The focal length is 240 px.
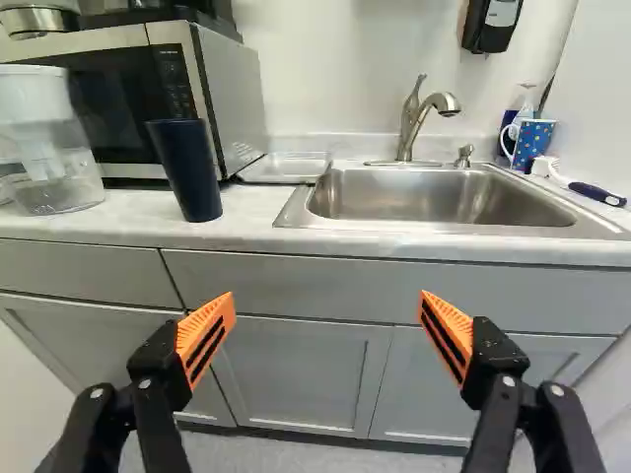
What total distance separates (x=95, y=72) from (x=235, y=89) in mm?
278

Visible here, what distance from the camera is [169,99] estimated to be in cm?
47.5

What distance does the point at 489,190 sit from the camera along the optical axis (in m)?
0.728

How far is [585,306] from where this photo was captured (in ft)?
1.401

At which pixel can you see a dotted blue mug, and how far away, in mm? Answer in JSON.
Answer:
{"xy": [532, 141], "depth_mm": 681}

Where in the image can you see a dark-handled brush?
(595,193)

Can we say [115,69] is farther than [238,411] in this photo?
No

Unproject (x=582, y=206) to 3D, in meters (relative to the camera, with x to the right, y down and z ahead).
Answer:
(0.543, -0.086, 0.483)

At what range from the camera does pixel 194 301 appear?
0.505m

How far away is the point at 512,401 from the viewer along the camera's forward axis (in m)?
0.096

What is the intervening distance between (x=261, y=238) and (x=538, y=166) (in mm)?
817

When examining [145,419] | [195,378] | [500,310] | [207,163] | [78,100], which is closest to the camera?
[145,419]

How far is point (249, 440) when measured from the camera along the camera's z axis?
33.87 inches

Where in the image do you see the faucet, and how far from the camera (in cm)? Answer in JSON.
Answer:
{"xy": [412, 118], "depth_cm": 71.0}

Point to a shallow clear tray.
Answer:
[286, 168]

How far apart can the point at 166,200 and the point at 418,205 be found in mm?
739

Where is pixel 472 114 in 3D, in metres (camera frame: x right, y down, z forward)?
(0.514, -0.458, 0.808)

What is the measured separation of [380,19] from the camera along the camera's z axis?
69.9cm

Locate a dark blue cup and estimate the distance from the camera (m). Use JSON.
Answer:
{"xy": [185, 169], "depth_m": 0.388}

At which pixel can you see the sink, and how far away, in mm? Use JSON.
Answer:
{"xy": [444, 202], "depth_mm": 799}

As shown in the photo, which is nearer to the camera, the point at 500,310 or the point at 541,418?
the point at 541,418

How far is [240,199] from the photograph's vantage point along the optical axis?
54.1 centimetres

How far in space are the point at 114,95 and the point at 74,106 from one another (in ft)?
0.256
